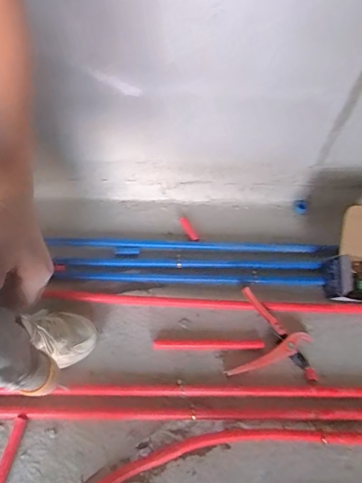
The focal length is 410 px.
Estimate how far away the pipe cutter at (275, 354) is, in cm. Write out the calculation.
Edge pixels: (248, 286), (248, 372)
Actual span across the line of sight ~ 19.2 cm
Span in pixels = 372 - 286 = 86 px
Distance = focal length * actual span / span in pixels = 410 * 19.2 / 86 = 91.5 cm
